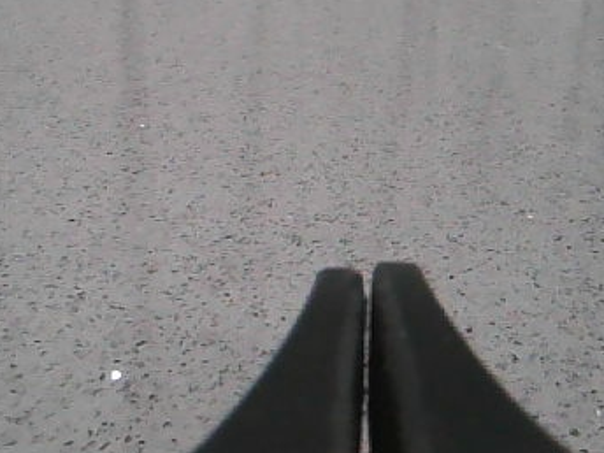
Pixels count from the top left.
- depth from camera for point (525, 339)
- 0.31 metres
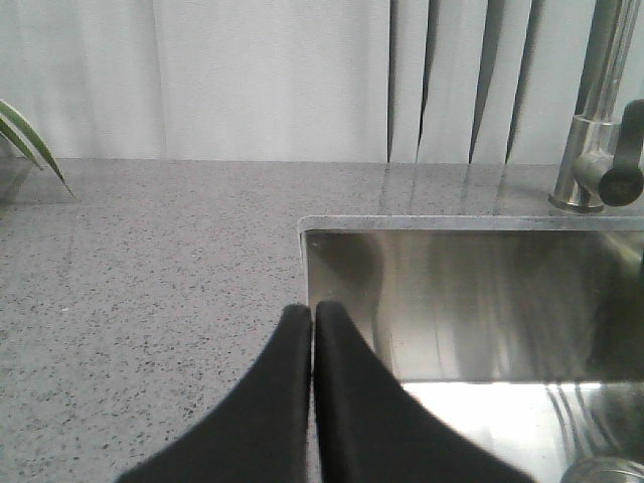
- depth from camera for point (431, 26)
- 0.58 metres
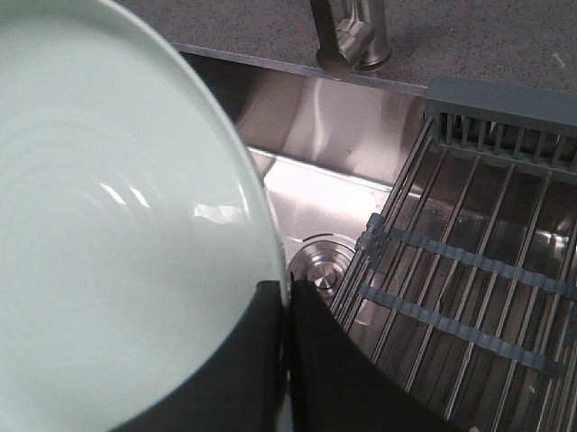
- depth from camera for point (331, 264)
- 0.62 metres
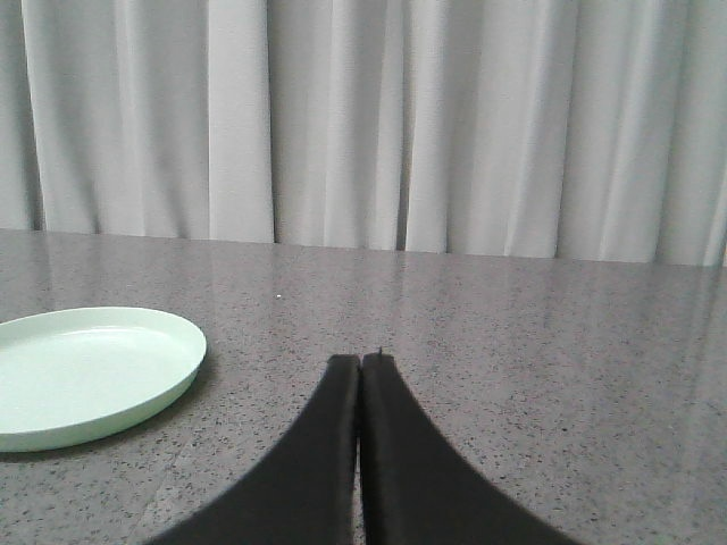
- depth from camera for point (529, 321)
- 0.55 metres
